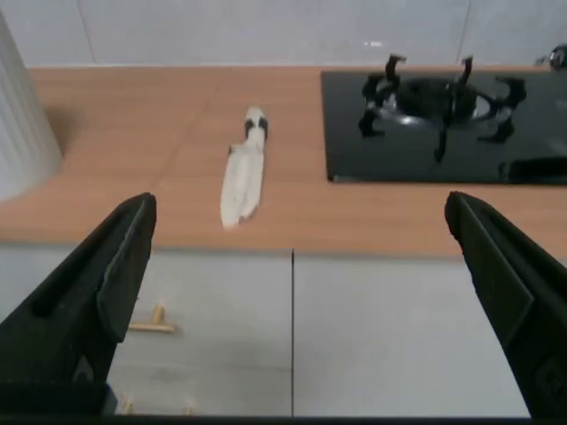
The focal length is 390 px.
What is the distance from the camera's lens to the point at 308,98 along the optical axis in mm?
587

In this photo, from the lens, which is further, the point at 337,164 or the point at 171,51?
the point at 171,51

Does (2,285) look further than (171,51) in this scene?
No

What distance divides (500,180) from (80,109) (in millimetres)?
597

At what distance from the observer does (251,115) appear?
1.646 ft

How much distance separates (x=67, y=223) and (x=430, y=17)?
0.80 metres

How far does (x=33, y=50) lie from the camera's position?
34.26 inches

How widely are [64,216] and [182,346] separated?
0.861 ft

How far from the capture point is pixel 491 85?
0.63m

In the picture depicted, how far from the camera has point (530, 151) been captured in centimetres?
46.9

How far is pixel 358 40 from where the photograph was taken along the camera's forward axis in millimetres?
847

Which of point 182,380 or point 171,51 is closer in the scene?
point 182,380

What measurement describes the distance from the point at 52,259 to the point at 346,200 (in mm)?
337

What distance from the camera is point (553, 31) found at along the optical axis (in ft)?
2.73

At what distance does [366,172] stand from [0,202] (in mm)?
399

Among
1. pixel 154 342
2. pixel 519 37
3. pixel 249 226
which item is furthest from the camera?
pixel 519 37

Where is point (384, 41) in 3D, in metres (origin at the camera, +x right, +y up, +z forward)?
(0.217, 0.371, 0.846)

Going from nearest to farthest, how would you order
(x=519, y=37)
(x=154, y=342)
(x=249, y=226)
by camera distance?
(x=249, y=226), (x=154, y=342), (x=519, y=37)

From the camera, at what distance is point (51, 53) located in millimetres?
874

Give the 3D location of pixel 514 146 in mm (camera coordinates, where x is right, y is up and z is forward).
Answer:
(281, 80, 478)

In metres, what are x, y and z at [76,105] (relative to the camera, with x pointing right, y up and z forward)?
(-0.338, 0.174, 0.620)

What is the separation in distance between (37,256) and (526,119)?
64.6 centimetres

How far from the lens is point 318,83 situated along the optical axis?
64.0cm
